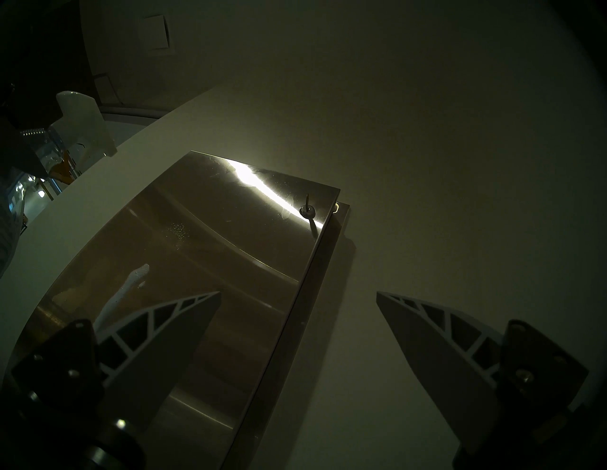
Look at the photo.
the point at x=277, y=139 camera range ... 579 mm.
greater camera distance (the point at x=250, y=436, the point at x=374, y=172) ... The point at x=374, y=172.
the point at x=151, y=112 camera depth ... 1324 mm.
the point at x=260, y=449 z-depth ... 203 mm.
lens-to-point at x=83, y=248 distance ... 282 mm.
